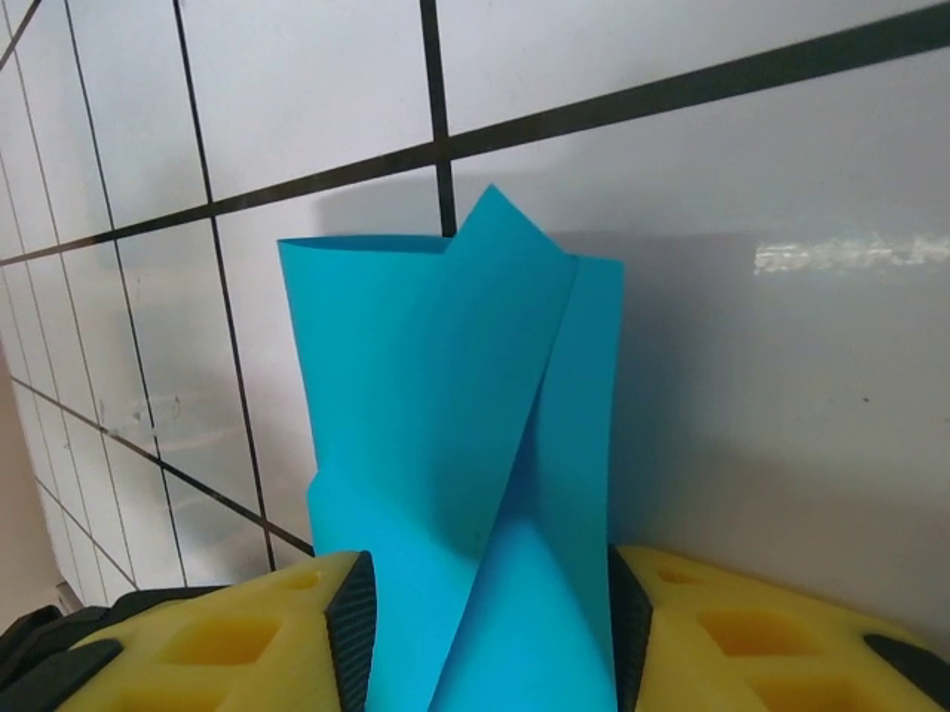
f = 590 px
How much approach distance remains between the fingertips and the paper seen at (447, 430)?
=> 1.5 centimeters
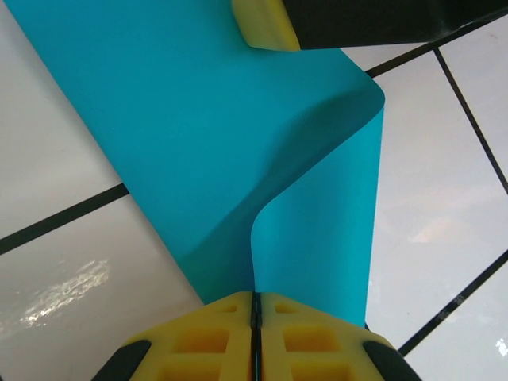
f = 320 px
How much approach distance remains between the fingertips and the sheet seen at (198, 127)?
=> 3.3 centimeters
